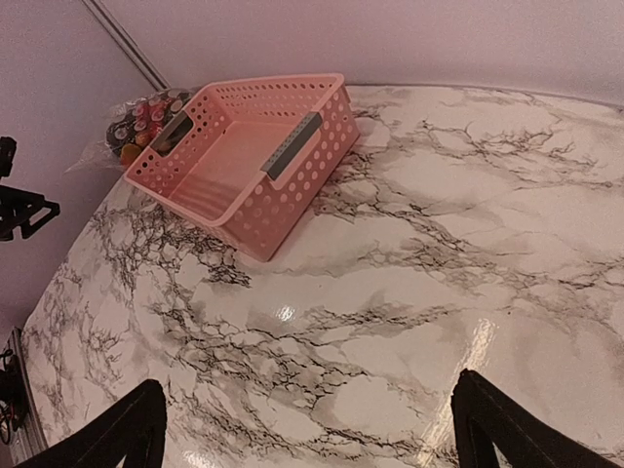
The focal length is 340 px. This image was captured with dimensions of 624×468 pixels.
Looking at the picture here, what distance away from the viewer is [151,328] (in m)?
0.36

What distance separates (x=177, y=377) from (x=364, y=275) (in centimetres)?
21.4

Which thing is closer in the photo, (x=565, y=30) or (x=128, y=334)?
(x=565, y=30)

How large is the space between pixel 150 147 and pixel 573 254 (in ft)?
1.77

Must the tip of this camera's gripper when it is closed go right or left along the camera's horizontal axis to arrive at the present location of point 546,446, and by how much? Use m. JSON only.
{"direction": "right", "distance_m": 0.053}

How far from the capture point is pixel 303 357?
0.863 ft

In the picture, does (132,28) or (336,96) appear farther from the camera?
(132,28)

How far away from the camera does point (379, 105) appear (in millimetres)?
406

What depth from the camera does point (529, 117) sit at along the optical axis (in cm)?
28.8

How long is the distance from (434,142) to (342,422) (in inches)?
11.06

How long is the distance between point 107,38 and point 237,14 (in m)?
0.44

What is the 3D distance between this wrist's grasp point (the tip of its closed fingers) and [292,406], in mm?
172

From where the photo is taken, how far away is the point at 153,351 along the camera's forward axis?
1.121 feet

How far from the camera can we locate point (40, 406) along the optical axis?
0.39 meters

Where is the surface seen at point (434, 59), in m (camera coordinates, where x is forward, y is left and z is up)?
(0.373, -0.168, 0.221)

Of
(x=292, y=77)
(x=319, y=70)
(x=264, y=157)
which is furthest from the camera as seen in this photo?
(x=319, y=70)

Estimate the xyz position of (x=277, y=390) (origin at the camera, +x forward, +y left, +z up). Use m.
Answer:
(0.255, 0.022, -0.131)

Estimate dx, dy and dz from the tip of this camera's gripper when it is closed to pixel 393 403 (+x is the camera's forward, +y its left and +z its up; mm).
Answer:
(118, -62, -70)

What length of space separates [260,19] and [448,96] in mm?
313

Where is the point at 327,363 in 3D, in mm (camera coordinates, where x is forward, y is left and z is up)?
(252, -18, -104)

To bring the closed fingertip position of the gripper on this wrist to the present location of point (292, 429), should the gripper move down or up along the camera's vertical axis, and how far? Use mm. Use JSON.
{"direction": "down", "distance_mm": 102}

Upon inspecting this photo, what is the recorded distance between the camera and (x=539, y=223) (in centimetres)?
22.9

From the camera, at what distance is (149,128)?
577 millimetres

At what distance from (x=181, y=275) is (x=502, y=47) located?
1.546 ft

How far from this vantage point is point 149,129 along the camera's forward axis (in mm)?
577

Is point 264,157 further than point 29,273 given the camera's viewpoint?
No

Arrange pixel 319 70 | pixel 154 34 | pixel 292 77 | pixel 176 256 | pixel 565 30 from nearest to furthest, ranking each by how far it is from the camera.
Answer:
pixel 565 30 < pixel 292 77 < pixel 176 256 < pixel 319 70 < pixel 154 34
